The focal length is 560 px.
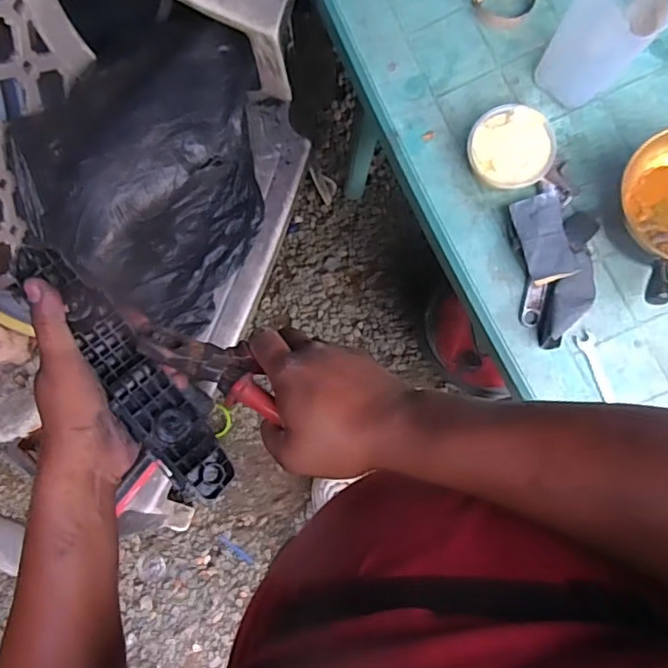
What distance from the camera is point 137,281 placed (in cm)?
104.4

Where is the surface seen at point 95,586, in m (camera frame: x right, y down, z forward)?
(-0.170, 0.180, 0.359)

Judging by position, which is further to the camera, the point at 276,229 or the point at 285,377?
the point at 276,229

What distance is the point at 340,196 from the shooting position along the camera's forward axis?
1565 millimetres

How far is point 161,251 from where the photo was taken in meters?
1.093

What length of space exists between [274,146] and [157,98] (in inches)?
9.88

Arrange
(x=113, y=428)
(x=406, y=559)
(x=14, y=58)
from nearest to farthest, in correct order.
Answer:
(x=406, y=559) < (x=113, y=428) < (x=14, y=58)

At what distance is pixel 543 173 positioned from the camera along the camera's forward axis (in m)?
0.840

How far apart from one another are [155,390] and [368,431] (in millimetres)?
177

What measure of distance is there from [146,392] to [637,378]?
2.273ft

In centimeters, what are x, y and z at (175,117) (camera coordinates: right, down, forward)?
(-29.9, -38.7, 103.3)

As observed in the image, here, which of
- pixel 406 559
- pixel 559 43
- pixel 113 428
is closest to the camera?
pixel 406 559

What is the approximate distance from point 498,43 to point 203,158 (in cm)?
50.7

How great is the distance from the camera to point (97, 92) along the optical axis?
100.1cm

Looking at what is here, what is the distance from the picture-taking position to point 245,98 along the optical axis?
1109 mm

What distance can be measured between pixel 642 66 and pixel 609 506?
2.617 ft

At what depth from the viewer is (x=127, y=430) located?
0.420 metres

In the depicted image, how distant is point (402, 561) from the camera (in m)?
0.332

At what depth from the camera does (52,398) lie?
35.7 centimetres

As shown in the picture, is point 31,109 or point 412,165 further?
point 31,109

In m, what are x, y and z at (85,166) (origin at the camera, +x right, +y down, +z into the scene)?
(-0.431, -0.280, 0.935)

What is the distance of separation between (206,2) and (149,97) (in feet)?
0.606
